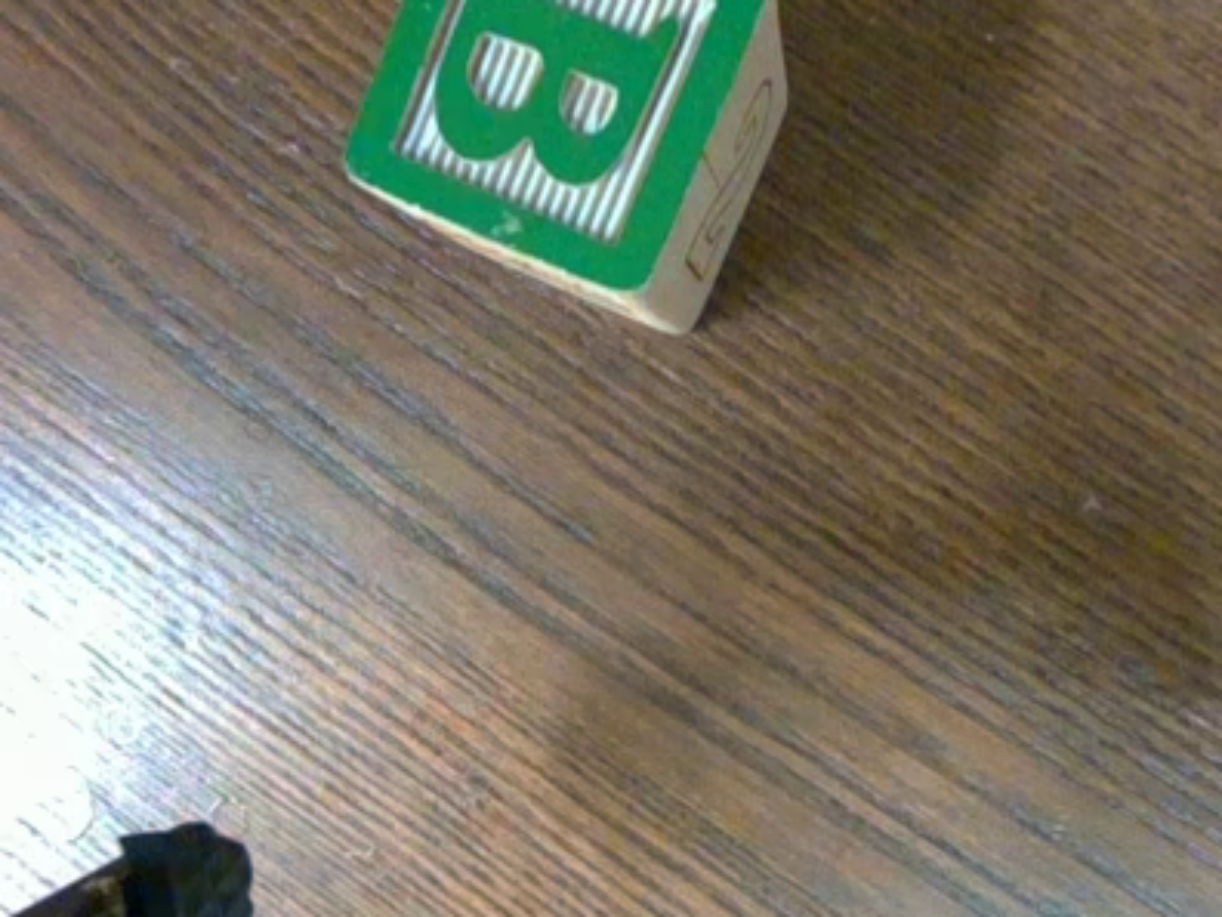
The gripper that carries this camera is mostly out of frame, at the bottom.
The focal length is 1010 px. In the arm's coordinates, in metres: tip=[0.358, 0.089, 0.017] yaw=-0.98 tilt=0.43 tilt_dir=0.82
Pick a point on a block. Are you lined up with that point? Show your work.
Block: pixel (566, 131)
Spot straight below the gripper: (757, 796)
Gap right in the picture ~ -0.014 m
Gap up in the picture ~ 0.067 m
Picture right, in the arm's axes = (cos(yaw), sin(yaw)) = (cos(-0.98), sin(-0.98)) = (0.557, -0.830)
Picture up, in the arm's axes = (-sin(yaw), cos(yaw)) = (0.830, 0.557)
Move = gap right * picture right + gap up * picture up = -0.014 * (0.557, -0.830) + 0.067 * (0.830, 0.557) = (0.048, 0.049) m
Target = tip + move = (0.358, 0.089) + (0.048, 0.049) = (0.406, 0.138) m
Distance to move = sqrt(0.048**2 + 0.049**2) = 0.069 m
Lined up (within 0.02 m)? 0.069 >= 0.02, so no
